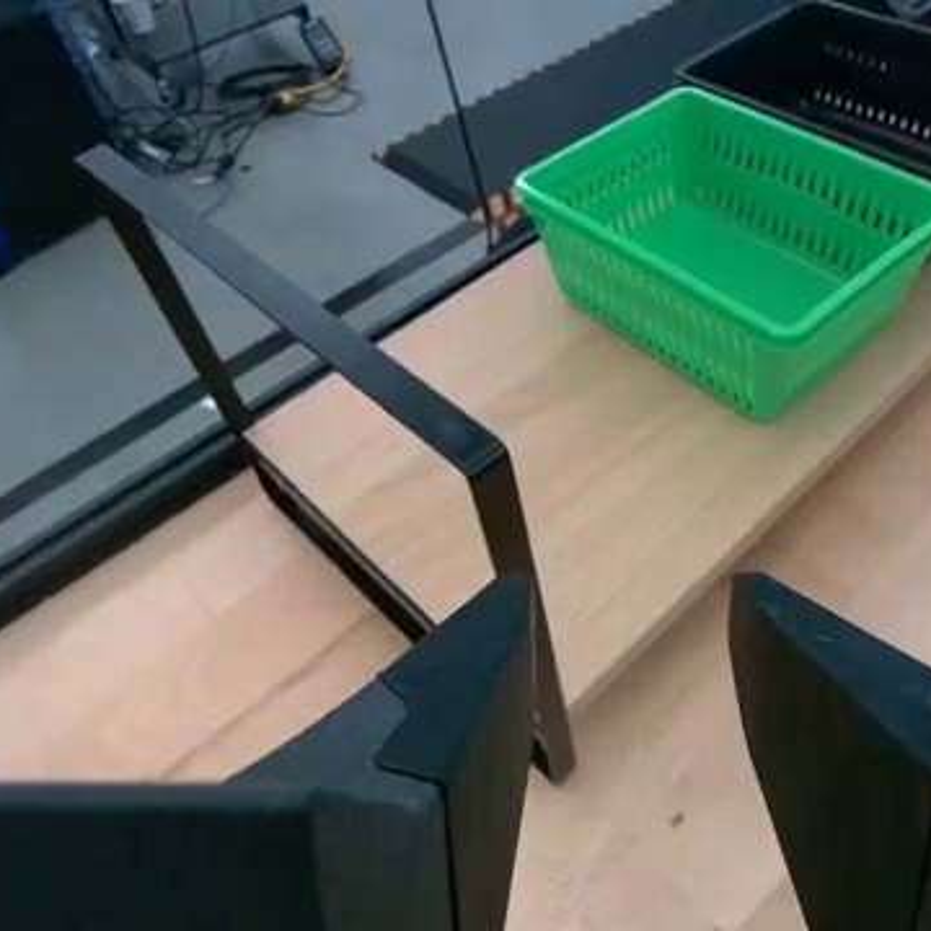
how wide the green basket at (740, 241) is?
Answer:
0.156 meters
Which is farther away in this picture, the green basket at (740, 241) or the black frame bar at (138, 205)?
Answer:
the green basket
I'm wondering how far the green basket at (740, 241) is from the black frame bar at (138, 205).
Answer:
0.276 meters
